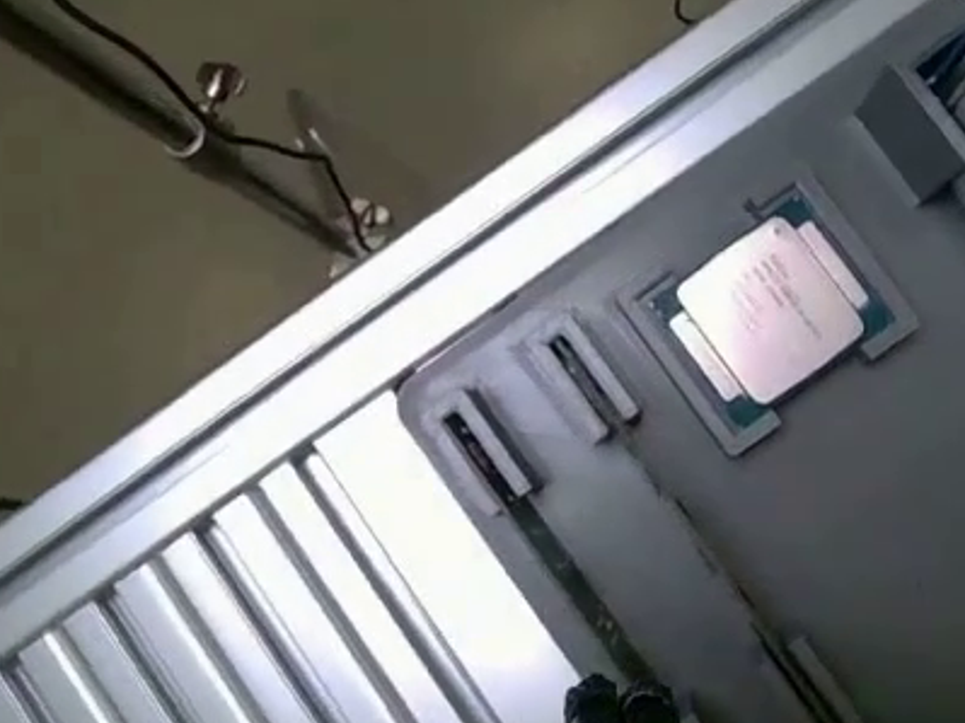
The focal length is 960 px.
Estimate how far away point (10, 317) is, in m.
1.183
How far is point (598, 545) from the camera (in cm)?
28.2
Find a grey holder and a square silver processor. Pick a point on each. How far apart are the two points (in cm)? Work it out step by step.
Grey holder: at (922, 143), depth ~ 25.0 cm
Square silver processor: at (767, 305), depth ~ 26.4 cm
Difference in the image plane ~ 5.6 cm
Depth difference = 26.4 - 25.0 = 1.4 cm
Distance = sqrt(difference in the image plane**2 + depth difference**2) = sqrt(5.6**2 + 1.4**2) = 5.8 cm
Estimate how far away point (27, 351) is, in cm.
117.9
